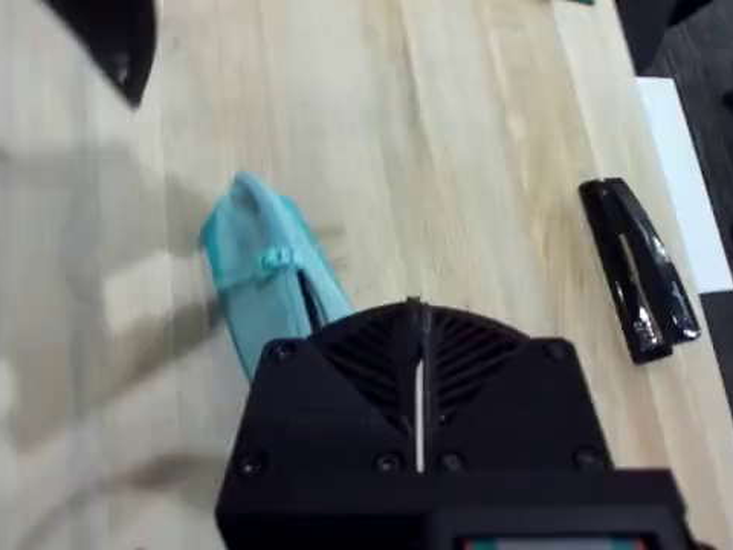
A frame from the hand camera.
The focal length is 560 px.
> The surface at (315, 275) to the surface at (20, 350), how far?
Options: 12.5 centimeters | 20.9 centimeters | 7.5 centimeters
20.9 centimeters
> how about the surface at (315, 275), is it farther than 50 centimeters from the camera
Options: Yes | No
No
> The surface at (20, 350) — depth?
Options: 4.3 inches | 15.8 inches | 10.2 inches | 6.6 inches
15.8 inches
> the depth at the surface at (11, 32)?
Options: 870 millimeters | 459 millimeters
459 millimeters
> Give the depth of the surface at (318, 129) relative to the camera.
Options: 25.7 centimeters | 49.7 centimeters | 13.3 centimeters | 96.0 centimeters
49.7 centimeters
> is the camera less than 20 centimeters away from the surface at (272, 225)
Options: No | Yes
No
